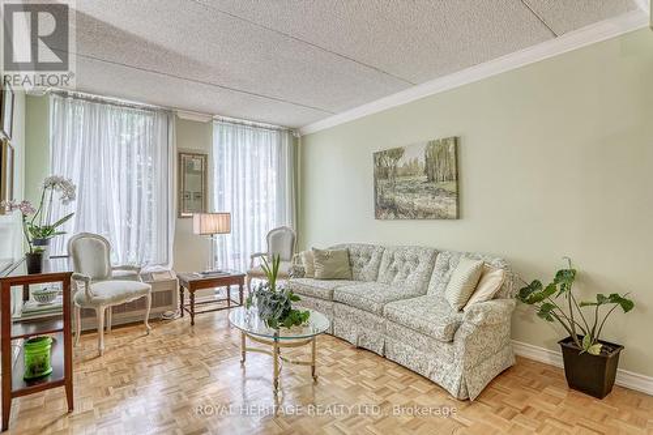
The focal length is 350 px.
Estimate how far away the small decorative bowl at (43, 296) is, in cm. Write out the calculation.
Endpoints: (33, 298), (58, 294)
Physical size ≈ 19.4 cm
Size in pixels = sqrt((58 - 33)^2 + (298 - 294)^2) = 25 px
Distance from the camera = focal length * physical size / size in pixels = 350 * 19.4 / 25 = 271.6 cm
